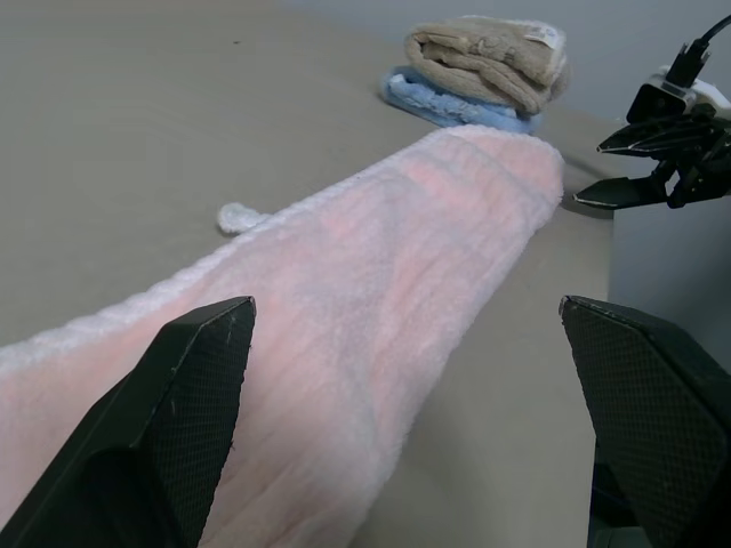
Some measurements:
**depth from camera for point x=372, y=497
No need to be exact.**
Looks like 0.13 meters.

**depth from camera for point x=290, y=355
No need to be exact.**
Looks like 0.16 meters.

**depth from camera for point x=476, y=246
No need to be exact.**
Looks like 0.25 meters.

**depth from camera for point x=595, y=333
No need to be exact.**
Looks like 0.09 meters.

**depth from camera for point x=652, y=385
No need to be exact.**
Looks like 0.07 meters.

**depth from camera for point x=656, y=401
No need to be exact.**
Looks like 0.07 meters.

